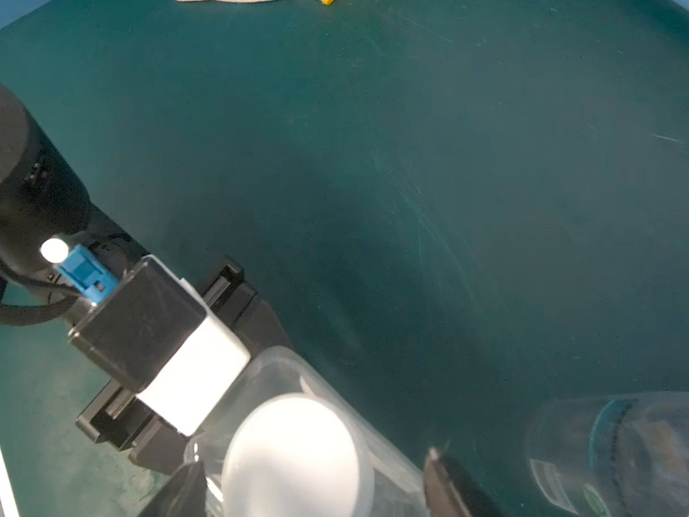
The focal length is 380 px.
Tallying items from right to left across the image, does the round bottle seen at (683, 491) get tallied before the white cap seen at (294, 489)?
Yes.

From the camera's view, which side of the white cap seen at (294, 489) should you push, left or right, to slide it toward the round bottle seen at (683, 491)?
Left.

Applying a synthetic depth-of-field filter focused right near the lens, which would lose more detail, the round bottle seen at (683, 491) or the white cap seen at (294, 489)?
The round bottle.

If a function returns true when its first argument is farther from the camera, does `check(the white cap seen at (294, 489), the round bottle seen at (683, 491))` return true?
No.

